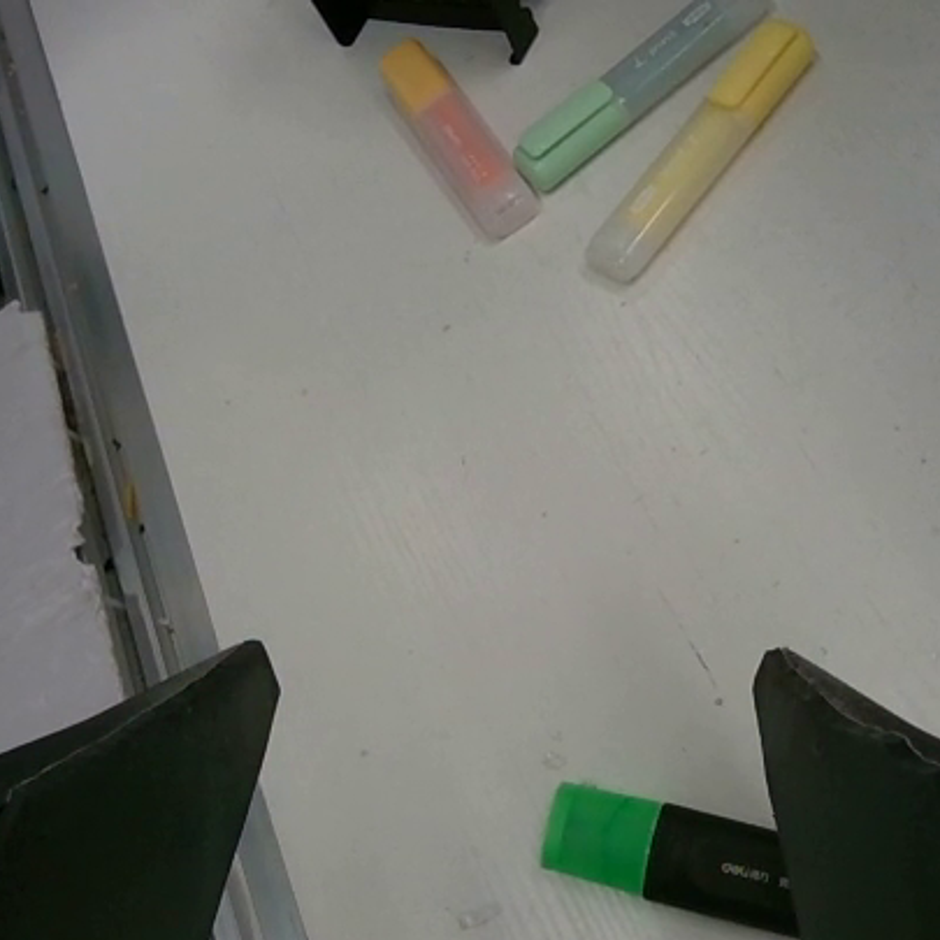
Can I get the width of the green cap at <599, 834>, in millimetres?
about 30 mm

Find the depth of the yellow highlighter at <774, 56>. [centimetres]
about 33.5 cm

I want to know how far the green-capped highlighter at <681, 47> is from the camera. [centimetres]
about 36.0 cm

